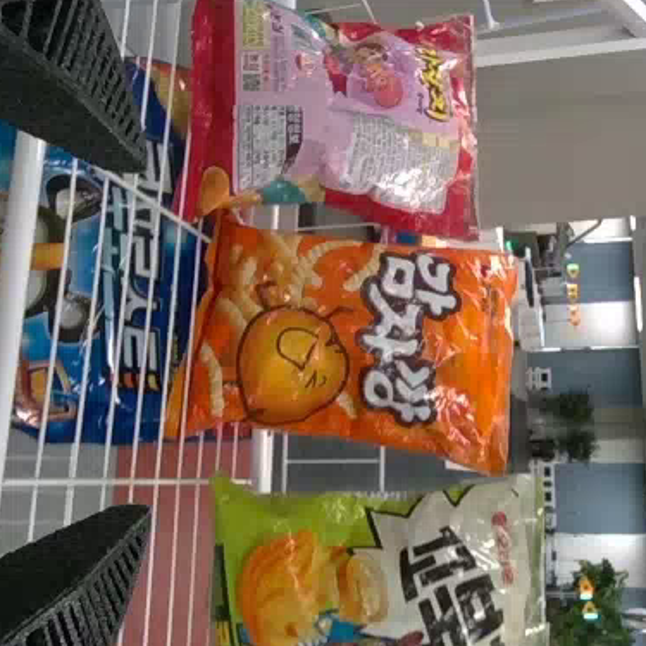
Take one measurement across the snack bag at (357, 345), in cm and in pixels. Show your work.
Physical span ≈ 21.1 cm
Edges: (197, 326), (510, 363)
Apparent span = √((510 - 197)² + (363 - 326)²) = 315 px
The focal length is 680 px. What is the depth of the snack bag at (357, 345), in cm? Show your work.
Distance from the camera = focal length × physical span / apparent span = 680 × 21.1 / 315 = 45.5 cm
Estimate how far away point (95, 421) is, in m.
0.441
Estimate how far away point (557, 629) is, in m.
7.318
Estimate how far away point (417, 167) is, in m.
0.492
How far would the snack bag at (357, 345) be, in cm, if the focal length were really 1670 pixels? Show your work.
Distance from the camera = focal length × physical span / apparent span = 1670 × 21.1 / 315 = 111.9 cm
